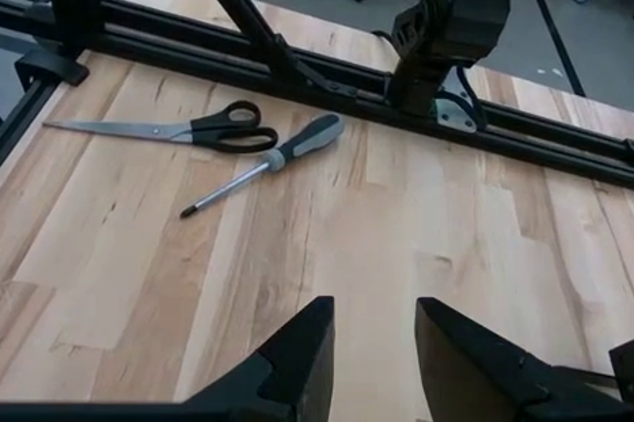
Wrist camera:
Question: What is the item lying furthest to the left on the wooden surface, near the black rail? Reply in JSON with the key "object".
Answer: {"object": "scissors"}

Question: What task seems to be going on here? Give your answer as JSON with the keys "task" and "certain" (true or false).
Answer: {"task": "possibly getting ready to pick up a tool from the tabletop", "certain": false}

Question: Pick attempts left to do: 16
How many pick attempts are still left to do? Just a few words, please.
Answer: 16 pick attempts

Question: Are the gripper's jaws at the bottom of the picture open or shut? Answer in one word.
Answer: Open

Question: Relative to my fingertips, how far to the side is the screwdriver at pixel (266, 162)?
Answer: 3 inches left

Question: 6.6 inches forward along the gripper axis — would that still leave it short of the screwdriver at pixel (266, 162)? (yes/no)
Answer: yes

